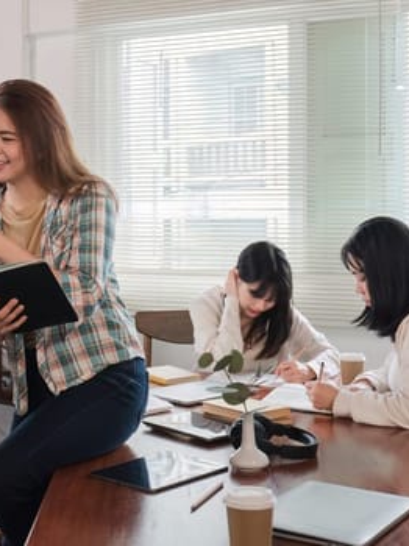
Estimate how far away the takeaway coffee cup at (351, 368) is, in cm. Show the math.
Endpoints: (348, 352), (348, 384)
Physical size ~ 8.4 cm
Size in the image = 384 - 352 = 32 px
Focal length ~ 850 px
Distance from the camera = focal length * physical size / size in the image = 850 * 8.4 / 32 = 223.1 cm
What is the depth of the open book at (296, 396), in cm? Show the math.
Endpoints: (262, 400), (331, 410)
Physical size ~ 18.2 cm
Size in the image = sqrt((331 - 262)**2 + (410 - 400)**2) = 70 px
Distance from the camera = focal length * physical size / size in the image = 850 * 18.2 / 70 = 221.0 cm
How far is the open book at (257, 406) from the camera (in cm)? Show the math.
Endpoints: (199, 410), (292, 412)
Physical size ~ 21.5 cm
Size in the image = sqrt((292 - 199)**2 + (412 - 410)**2) = 93 px
Distance from the camera = focal length * physical size / size in the image = 850 * 21.5 / 93 = 196.5 cm
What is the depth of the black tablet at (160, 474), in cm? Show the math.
Endpoints: (93, 475), (227, 465)
Physical size ~ 24.5 cm
Size in the image = sqrt((227 - 93)**2 + (475 - 465)**2) = 134 px
Distance from the camera = focal length * physical size / size in the image = 850 * 24.5 / 134 = 155.4 cm
